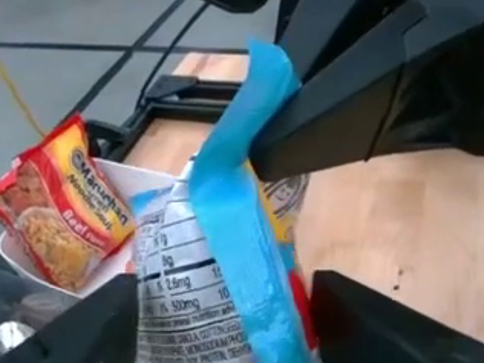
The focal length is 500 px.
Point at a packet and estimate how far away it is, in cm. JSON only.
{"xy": [54, 201], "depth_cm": 44.4}
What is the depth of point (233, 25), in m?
2.784
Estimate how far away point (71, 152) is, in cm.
45.2
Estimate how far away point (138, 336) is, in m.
0.102
